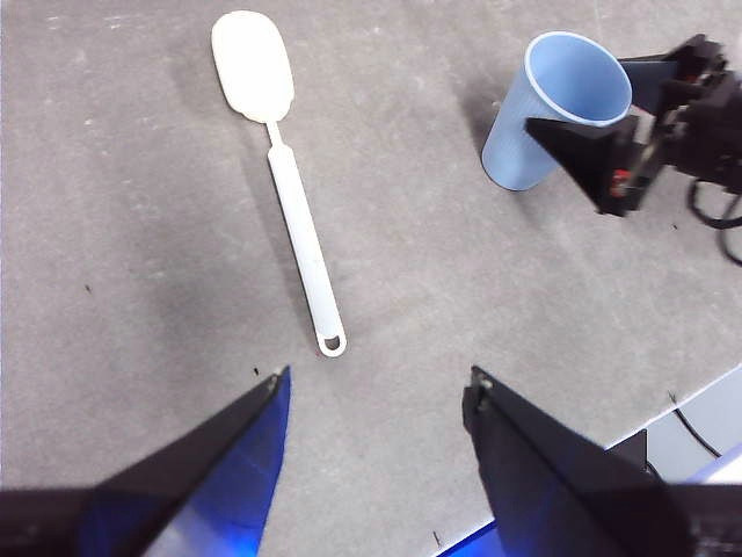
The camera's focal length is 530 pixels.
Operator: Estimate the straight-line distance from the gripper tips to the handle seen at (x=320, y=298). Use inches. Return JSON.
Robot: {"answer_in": 9.9}
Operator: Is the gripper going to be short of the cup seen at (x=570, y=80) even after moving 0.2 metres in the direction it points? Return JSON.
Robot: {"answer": true}
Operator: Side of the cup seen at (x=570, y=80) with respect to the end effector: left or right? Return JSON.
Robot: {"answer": "right"}
